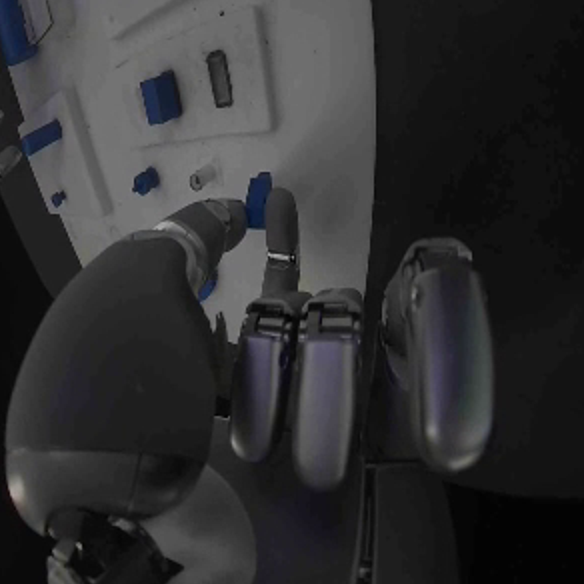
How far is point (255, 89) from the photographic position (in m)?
0.12

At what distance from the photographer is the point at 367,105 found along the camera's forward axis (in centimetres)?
11.6

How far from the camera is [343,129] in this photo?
126 mm

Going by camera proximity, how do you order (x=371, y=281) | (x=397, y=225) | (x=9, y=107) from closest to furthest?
(x=397, y=225) → (x=371, y=281) → (x=9, y=107)

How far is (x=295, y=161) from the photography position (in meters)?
0.14

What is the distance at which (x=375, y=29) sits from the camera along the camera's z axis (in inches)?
3.98

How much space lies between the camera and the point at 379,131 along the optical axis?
0.417 ft

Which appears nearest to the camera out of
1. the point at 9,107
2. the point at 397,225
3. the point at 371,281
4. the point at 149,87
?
the point at 149,87

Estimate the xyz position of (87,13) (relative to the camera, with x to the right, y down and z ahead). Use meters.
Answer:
(-0.139, -0.166, 0.115)

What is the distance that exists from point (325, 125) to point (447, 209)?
7.5 centimetres

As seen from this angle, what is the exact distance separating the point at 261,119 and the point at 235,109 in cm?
1.5

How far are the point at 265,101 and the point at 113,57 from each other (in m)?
0.12

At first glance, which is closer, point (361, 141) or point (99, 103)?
point (361, 141)

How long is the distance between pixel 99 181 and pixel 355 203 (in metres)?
0.22

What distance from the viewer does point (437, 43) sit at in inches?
3.78

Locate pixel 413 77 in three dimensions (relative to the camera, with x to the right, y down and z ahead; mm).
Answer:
(61, -77, 108)

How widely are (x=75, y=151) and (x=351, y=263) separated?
24.5cm

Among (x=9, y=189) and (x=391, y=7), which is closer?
(x=391, y=7)

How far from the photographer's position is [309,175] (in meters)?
0.14

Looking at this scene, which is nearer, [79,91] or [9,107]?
[79,91]

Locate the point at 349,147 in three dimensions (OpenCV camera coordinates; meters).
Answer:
(0.031, -0.057, 0.130)

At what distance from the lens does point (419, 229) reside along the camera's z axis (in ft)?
0.48

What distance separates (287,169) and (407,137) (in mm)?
66
